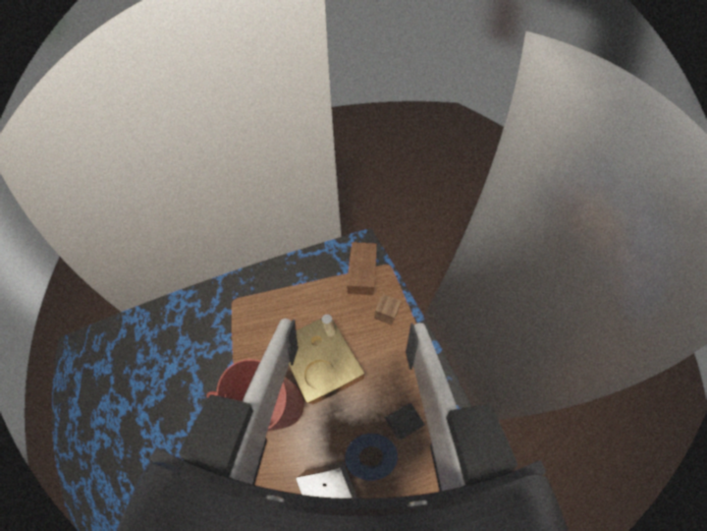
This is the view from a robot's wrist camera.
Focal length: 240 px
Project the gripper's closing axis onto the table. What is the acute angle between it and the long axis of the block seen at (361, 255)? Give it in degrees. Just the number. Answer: 87
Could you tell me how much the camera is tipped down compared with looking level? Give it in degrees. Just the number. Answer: 53
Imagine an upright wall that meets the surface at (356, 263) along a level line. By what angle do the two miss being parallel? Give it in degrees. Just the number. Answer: 90
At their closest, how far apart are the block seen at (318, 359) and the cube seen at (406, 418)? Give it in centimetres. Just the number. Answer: 6
